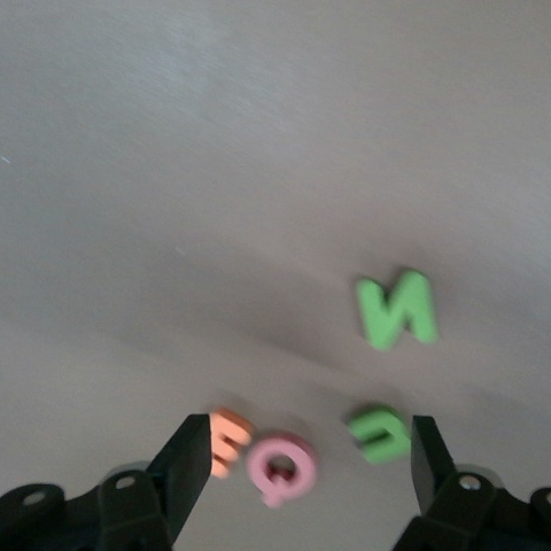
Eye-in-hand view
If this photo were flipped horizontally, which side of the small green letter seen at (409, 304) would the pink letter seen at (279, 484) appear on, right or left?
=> right
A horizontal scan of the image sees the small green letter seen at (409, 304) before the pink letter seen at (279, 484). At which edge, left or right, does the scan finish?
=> left
